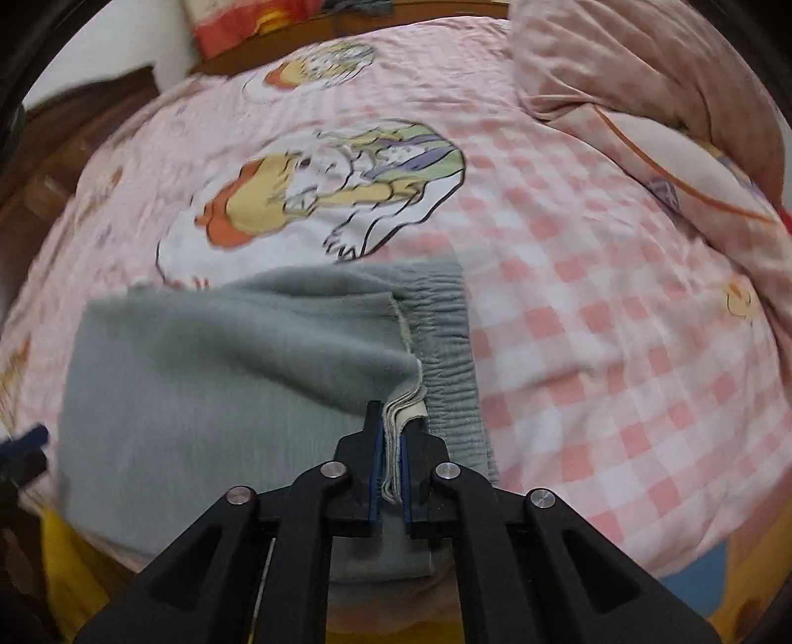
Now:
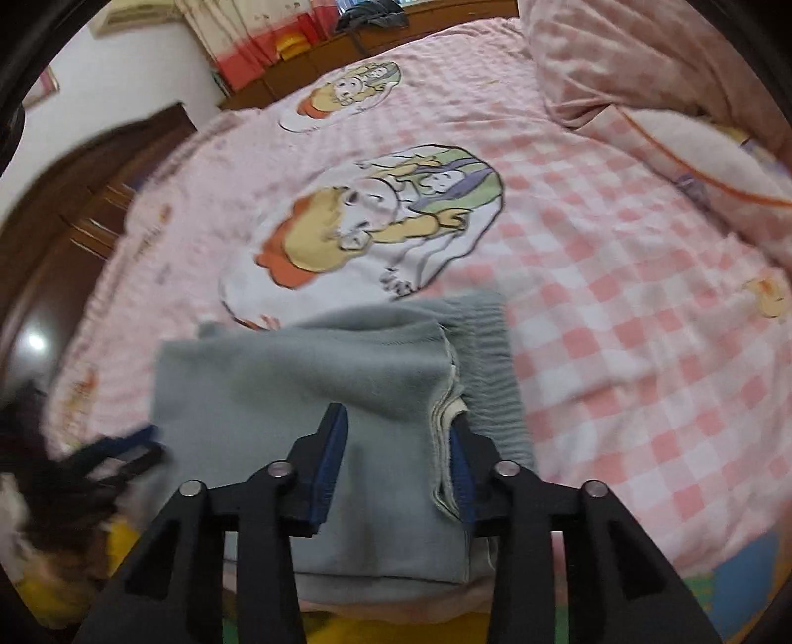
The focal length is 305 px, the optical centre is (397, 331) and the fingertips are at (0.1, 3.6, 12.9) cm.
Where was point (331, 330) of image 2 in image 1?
[266, 295]
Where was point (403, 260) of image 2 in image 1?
[349, 223]
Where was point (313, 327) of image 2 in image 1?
[245, 288]
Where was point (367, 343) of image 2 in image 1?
[309, 313]
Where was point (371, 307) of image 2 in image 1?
[311, 270]
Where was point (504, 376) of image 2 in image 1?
[460, 359]
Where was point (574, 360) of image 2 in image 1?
[536, 340]
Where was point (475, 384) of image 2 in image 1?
[429, 366]
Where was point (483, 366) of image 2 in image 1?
[438, 346]
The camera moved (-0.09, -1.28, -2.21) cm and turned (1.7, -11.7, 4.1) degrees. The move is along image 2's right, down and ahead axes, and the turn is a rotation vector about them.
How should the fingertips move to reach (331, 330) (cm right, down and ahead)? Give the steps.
Match in image 1: (266, 295)
Lens distortion: too large to triangulate
Depth ≈ 18.5 cm
Right of the camera = (x − centre x) × depth ÷ focal length = (331 − 397) × 18.5 ÷ 305 = -4.0 cm
Down from the camera = (y − centre y) × depth ÷ focal length = (330 − 331) × 18.5 ÷ 305 = -0.1 cm
From the fingertips = (right, down, depth) − fingertips = (-4.0, -0.1, 18.5) − (0.1, 3.6, 12.9) = (-4.1, -3.7, 5.6) cm
Would closing now pinch that exact spot? no
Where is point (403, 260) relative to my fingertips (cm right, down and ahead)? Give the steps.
Match in image 1: (349, 223)
Lens distortion: too large to triangulate
Depth ≈ 22.9 cm
Right of the camera = (x − centre x) × depth ÷ focal length = (403 − 397) × 22.9 ÷ 305 = 0.5 cm
Down from the camera = (y − centre y) × depth ÷ focal length = (260 − 331) × 22.9 ÷ 305 = -5.3 cm
From the fingertips = (right, down, depth) − fingertips = (0.5, -5.3, 22.9) − (0.1, 3.6, 12.9) = (0.4, -8.9, 10.0) cm
Would closing now pinch that exact spot? no
